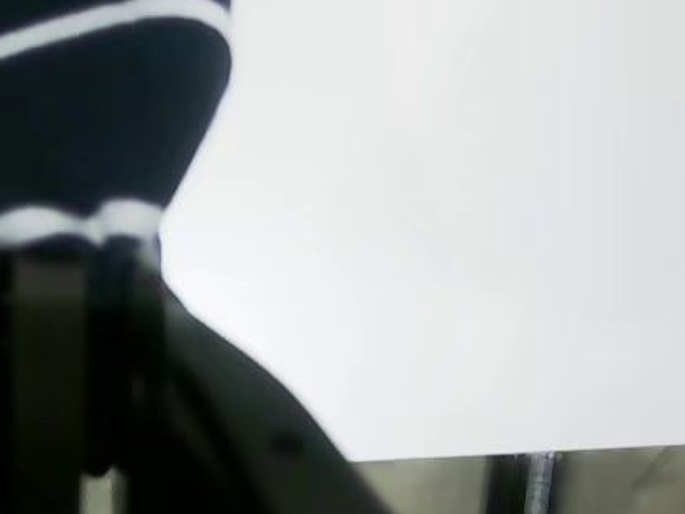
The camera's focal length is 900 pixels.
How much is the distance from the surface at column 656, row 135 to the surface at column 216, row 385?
Approximately 23.1cm.

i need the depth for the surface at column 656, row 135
Approximately 29.4cm.

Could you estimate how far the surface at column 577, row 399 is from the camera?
Approximately 29.9cm.

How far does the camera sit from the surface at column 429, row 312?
Approximately 27.4cm.

